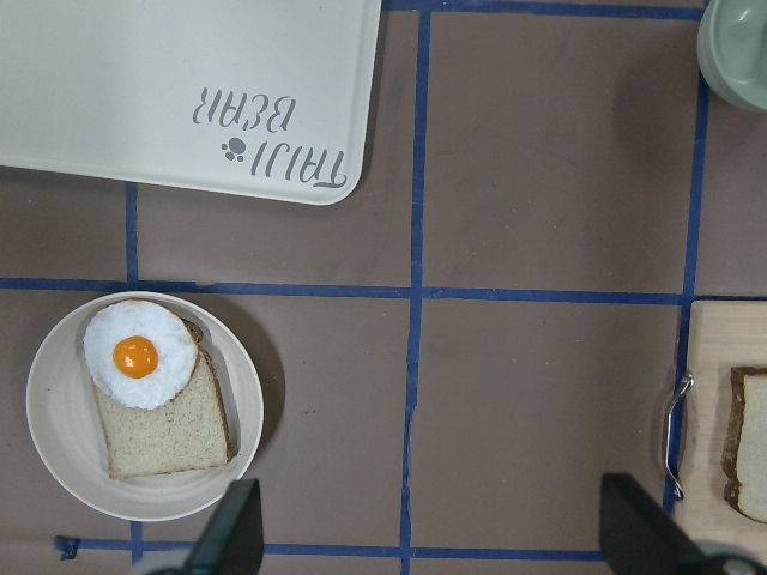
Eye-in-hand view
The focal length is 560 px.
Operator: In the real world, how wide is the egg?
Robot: 9 centimeters
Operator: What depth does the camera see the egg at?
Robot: 46 centimeters
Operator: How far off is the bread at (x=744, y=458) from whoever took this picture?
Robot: 47 centimeters
